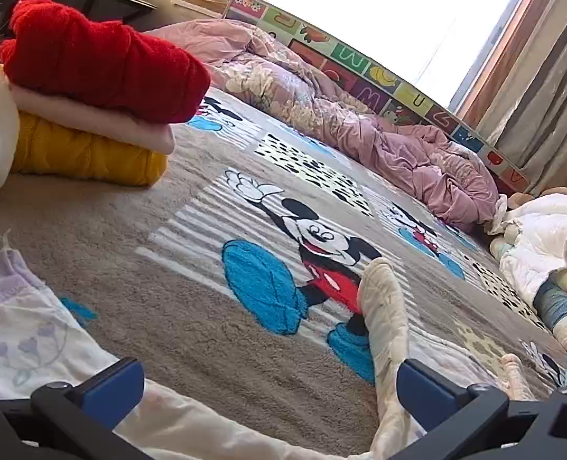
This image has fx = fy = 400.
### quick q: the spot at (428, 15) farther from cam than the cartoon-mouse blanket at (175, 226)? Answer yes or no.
Yes

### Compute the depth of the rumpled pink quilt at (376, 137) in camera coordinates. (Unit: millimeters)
1450 millimeters

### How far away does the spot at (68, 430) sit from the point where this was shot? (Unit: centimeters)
6.4 centimeters

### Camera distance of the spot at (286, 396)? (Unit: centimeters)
22.1 centimeters

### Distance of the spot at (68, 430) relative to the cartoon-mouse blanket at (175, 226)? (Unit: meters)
0.273 meters

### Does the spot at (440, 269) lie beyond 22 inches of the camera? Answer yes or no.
Yes

